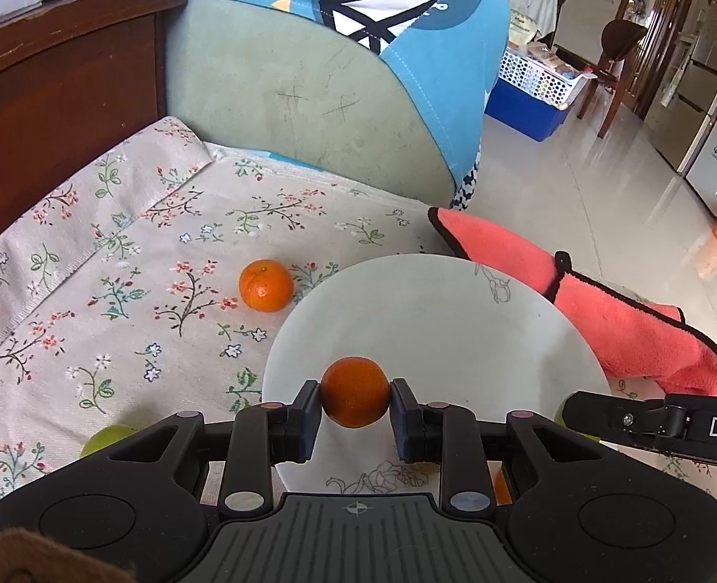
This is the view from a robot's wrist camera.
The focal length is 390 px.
Question: Camera-to-white plate @ (462,311) range, in cm? Roughly is fine.
Answer: Maybe 24 cm.

Question: Camera-to-point at (147,132) range, in cm? Roughly is fine.
Answer: Maybe 29 cm.

Question: Camera-to-floral cloth @ (100,275) range, in cm? Roughly is fine.
Answer: Maybe 22 cm.

Question: Camera-to-point at (549,482) range, in cm? Roughly is fine.
Answer: Maybe 6 cm.

Question: Camera-to-point at (644,387) range, in cm? Roughly is fine.
Answer: Maybe 24 cm.

Question: Camera-to-small orange @ (354,392) range, in cm? Roughly is fine.
Answer: Maybe 14 cm.

Question: Am I right that the point at (447,437) is closer to the camera than the point at (454,502), or not? (Y/N)
Answer: N

Question: How far off is the small orange @ (354,392) from the floral cloth @ (100,275), in cm? Roughly is fine.
Answer: Approximately 20 cm.

